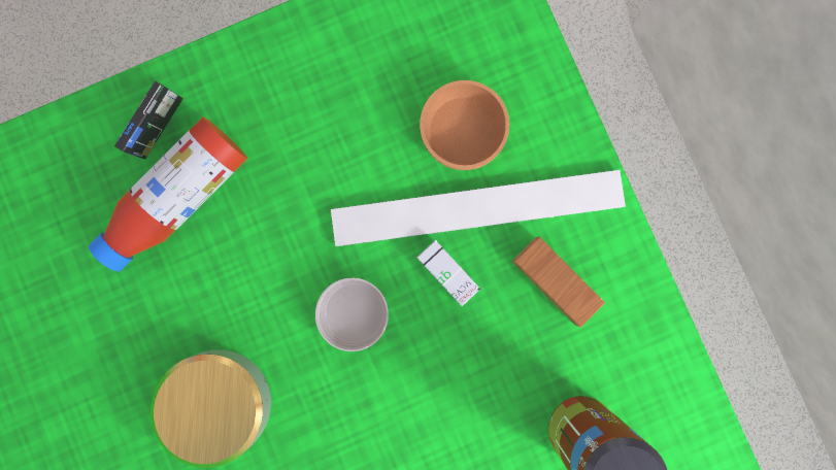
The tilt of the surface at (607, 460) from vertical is 89 degrees.
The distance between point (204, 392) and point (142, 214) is 6 inches.
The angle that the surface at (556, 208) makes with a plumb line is 90 degrees.
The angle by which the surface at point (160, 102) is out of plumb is 1 degree.
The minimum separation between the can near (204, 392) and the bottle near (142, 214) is 3 inches.
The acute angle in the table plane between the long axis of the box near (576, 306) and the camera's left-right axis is 45 degrees.
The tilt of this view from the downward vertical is 3 degrees.
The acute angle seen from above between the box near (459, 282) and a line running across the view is 47 degrees.
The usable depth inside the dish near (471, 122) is 1 inch.
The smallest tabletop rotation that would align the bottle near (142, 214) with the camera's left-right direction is 46 degrees.
